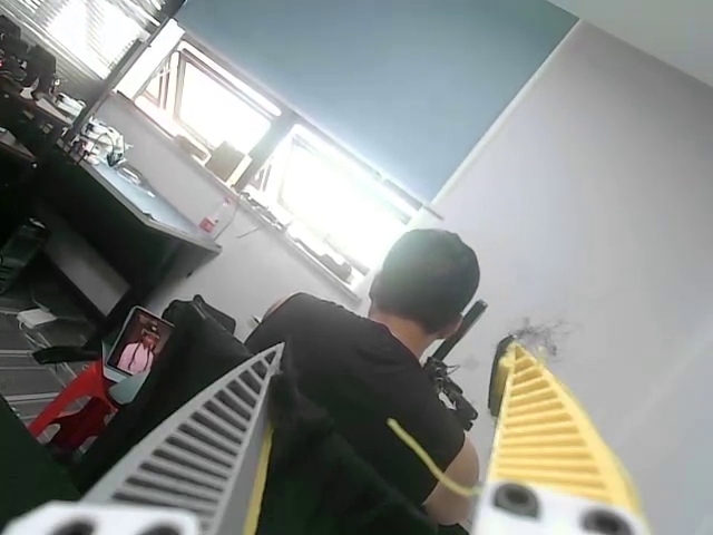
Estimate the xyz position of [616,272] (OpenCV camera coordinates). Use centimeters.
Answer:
(82.9, 3.6, 153.6)

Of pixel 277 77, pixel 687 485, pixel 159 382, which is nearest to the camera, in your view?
pixel 159 382

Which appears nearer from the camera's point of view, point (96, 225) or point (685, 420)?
point (685, 420)

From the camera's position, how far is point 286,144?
1852 mm

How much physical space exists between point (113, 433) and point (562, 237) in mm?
1367

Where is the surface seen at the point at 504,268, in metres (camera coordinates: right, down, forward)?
(0.518, 0.024, 1.621)

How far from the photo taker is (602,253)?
1.554m

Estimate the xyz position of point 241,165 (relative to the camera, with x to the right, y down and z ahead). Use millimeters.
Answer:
(-387, -364, 1938)

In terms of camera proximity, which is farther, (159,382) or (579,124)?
(579,124)

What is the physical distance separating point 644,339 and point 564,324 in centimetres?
21.9

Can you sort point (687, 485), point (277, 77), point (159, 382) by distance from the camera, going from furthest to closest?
point (277, 77) > point (687, 485) > point (159, 382)

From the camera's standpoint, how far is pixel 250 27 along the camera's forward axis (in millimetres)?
2010

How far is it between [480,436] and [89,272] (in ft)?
5.067

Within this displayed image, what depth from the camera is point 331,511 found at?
0.512 metres

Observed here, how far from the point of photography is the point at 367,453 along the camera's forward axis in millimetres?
664

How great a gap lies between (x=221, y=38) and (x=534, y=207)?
137.8 cm

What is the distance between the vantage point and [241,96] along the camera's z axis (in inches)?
78.02

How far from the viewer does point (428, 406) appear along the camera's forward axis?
2.317 feet

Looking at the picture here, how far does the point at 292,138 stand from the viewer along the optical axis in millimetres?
1842

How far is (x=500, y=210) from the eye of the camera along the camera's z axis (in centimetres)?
164.9

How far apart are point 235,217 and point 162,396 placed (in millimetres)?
1268

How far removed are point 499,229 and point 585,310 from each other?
1.165ft
